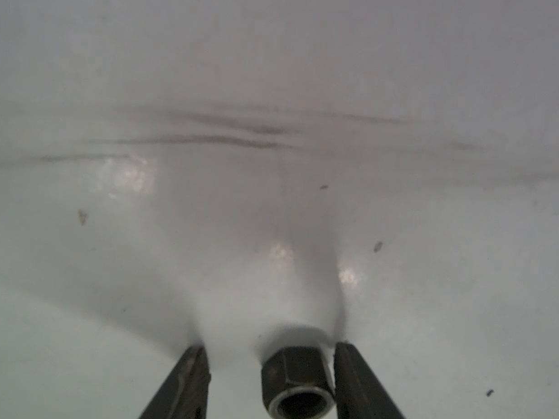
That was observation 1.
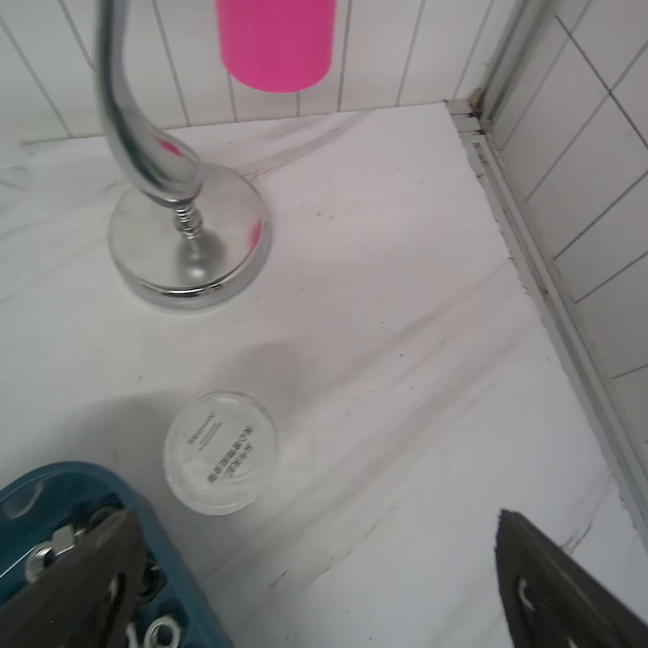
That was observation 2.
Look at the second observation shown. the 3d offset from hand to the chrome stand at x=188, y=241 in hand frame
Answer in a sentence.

Shift 12.4 cm left, 0.4 cm up and 26.1 cm forward.

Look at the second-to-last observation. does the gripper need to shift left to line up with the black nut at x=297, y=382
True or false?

False.

